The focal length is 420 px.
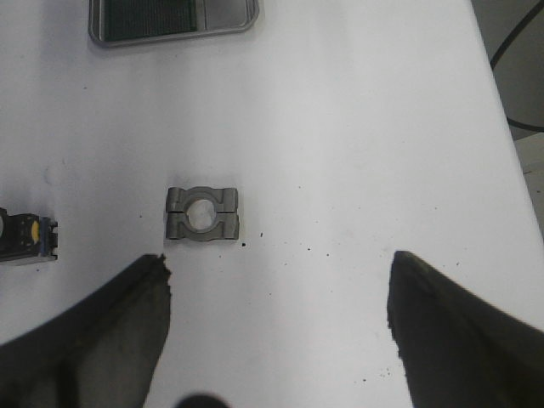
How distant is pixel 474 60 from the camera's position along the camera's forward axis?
1.117ft

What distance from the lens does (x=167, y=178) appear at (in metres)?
0.33

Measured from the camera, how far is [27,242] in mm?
279

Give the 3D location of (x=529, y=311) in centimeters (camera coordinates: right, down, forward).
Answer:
(17.4, 8.5, 28.4)

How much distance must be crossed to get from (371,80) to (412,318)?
271 mm

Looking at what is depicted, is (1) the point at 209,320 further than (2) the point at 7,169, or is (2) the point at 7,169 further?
(2) the point at 7,169

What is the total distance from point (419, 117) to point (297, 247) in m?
0.14

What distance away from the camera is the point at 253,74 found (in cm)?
35.0

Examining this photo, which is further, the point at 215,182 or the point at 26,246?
the point at 215,182

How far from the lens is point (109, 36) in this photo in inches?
14.32

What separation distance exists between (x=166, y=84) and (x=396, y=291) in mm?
291

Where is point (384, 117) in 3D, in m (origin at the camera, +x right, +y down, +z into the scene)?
(0.089, -0.053, 0.331)

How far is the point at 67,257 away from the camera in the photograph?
313 mm

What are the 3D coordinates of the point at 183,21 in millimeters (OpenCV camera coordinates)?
(-78, -142, 364)

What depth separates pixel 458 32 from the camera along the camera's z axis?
0.35 meters

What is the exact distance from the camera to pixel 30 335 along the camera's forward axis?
0.08 metres

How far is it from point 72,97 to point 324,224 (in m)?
0.23

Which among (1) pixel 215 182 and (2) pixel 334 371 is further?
(1) pixel 215 182

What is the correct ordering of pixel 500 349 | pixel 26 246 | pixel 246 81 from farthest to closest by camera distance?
1. pixel 246 81
2. pixel 26 246
3. pixel 500 349

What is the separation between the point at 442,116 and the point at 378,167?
0.07 metres

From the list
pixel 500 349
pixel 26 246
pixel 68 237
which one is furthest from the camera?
pixel 68 237

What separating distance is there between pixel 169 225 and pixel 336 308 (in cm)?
13.3

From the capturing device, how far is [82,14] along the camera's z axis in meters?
0.38
